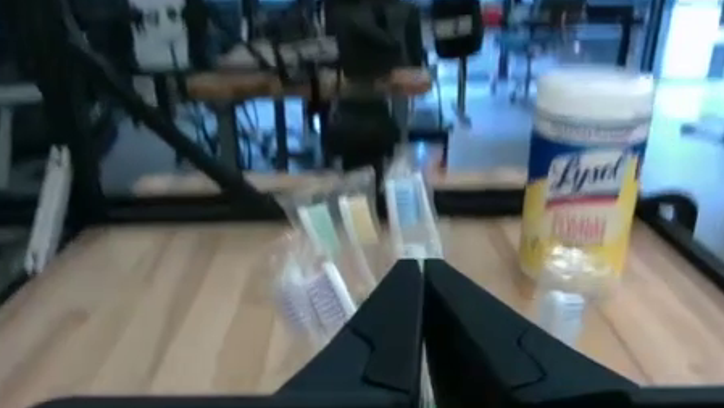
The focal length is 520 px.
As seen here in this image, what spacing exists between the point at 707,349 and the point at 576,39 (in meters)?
4.340

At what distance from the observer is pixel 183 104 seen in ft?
5.838

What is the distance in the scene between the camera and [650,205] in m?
0.663

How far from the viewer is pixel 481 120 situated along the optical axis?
3951 millimetres

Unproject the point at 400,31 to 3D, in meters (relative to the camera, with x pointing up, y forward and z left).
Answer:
(0.152, 0.459, -0.034)

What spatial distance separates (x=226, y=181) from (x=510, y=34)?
12.933 feet

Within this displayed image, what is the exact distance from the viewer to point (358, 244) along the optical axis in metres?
0.287

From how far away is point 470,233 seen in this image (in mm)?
647

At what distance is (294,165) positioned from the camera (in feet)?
9.475

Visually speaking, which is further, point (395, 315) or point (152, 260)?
point (152, 260)

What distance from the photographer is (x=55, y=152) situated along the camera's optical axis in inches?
25.45

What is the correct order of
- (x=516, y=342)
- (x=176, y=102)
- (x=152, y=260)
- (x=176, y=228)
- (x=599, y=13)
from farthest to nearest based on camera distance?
1. (x=599, y=13)
2. (x=176, y=102)
3. (x=176, y=228)
4. (x=152, y=260)
5. (x=516, y=342)

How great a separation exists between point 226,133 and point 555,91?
1439 millimetres

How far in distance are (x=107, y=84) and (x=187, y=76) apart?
1.139 m

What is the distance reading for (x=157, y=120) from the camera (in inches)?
24.98

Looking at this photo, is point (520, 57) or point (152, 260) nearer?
point (152, 260)

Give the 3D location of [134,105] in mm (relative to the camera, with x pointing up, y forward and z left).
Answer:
(117, 629, 269)

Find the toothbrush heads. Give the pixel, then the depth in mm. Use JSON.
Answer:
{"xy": [342, 241], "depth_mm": 281}
